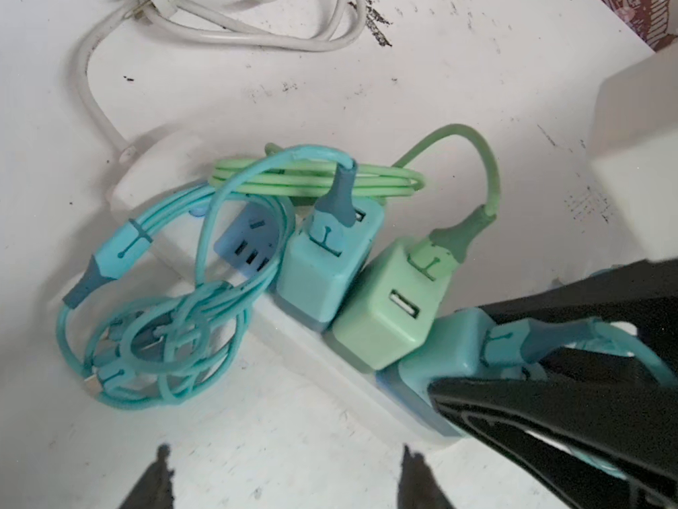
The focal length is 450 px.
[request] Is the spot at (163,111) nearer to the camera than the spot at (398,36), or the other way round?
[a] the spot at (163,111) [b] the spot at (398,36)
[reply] [a] the spot at (163,111)
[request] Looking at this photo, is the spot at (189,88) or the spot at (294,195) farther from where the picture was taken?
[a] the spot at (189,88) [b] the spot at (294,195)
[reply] [a] the spot at (189,88)
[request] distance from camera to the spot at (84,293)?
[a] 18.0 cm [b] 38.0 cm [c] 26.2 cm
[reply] [a] 18.0 cm
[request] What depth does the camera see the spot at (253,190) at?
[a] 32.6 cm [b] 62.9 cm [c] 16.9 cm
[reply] [c] 16.9 cm
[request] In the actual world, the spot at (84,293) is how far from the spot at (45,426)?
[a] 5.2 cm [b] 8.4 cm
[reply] [a] 5.2 cm
